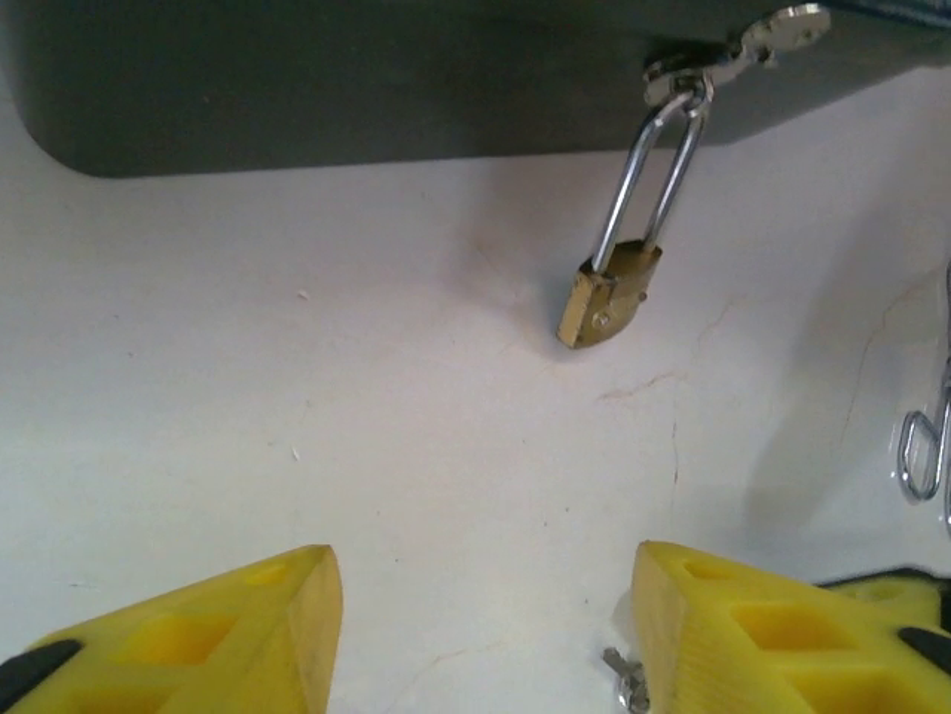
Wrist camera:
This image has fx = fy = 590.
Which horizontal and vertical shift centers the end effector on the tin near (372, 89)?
2.0 centimeters left; 7.0 centimeters up
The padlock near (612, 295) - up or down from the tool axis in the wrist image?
Up
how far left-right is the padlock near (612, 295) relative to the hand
3.5 centimeters right
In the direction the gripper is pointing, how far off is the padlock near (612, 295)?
8.2 centimeters
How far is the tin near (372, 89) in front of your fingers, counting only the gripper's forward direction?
4.2 centimeters
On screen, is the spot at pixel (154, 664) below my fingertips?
Yes
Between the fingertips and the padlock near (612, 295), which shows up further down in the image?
The fingertips
